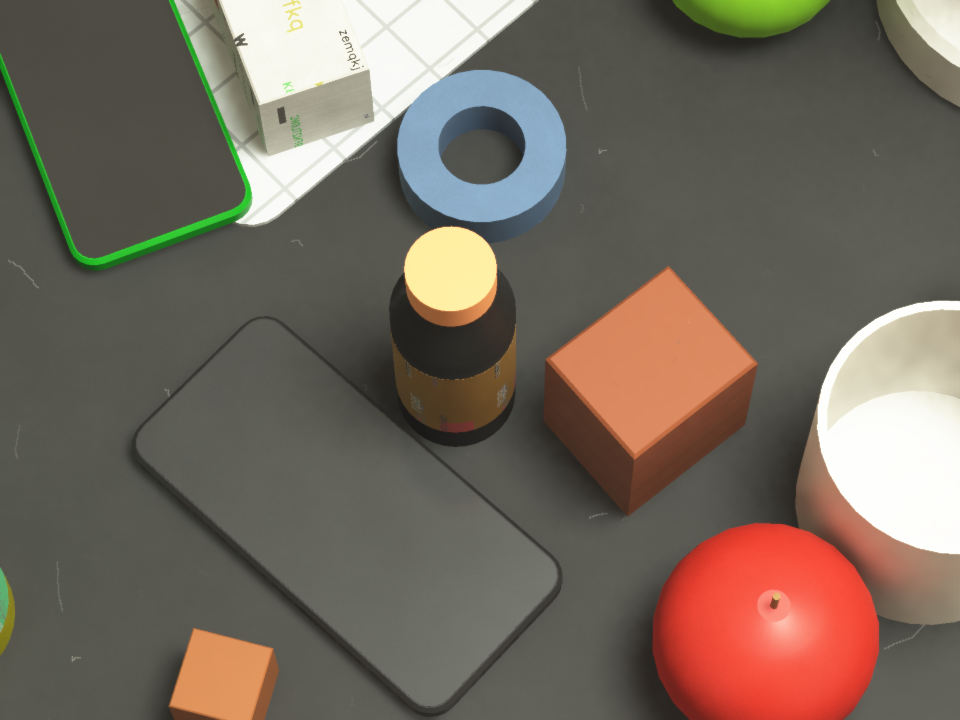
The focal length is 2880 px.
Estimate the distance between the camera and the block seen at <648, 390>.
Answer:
In camera coordinates, the block seen at <648, 390> has a depth of 38.3 in.
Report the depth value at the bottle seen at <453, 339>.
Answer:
The camera sees the bottle seen at <453, 339> at a depth of 37.4 in.
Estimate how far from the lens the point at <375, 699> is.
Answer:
The camera sees the point at <375, 699> at a depth of 39.2 in.
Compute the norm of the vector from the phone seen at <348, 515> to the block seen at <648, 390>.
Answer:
The distance of the phone seen at <348, 515> from the block seen at <648, 390> is about 4.7 in.
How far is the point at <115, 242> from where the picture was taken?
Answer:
The distance between the lens and the point at <115, 242> is 41.4 in.
